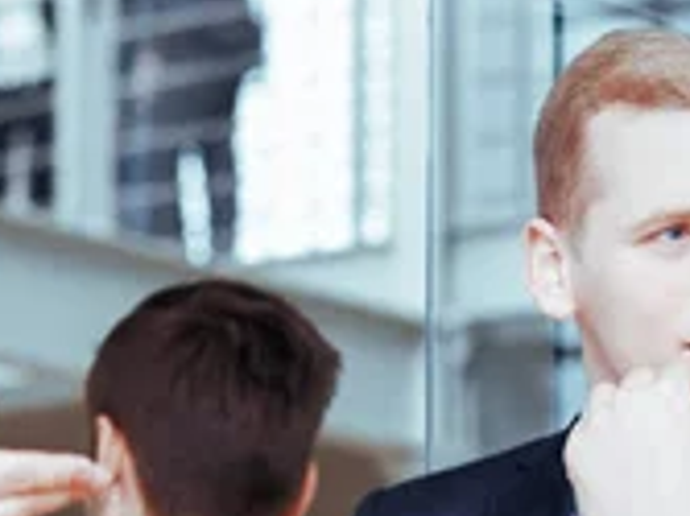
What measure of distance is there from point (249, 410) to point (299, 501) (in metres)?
0.10

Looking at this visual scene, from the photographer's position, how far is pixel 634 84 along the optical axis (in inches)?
119

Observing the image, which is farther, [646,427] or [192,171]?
[192,171]

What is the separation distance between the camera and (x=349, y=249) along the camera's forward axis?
11086mm

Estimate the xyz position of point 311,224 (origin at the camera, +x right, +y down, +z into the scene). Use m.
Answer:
(-0.09, -0.09, 11.34)

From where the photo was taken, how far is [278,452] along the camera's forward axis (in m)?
3.85

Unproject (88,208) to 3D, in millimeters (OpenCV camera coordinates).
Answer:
(-670, -130, 10493)

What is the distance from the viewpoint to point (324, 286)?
1104 cm

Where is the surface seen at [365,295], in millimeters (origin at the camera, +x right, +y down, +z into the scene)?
(57, 102, 10976)

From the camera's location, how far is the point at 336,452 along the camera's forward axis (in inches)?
477

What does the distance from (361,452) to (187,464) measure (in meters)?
8.21

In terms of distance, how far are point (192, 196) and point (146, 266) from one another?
0.30 m

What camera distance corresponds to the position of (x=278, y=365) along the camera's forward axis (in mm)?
3908

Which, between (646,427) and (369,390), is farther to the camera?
(369,390)

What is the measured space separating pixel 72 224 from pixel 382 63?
115 cm

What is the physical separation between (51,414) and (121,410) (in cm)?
817

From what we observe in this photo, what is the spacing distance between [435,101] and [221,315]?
362 mm

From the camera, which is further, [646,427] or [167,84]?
[167,84]

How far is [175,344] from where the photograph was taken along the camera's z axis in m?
3.90

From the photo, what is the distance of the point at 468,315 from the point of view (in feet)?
13.4

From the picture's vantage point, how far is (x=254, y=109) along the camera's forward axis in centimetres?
1130
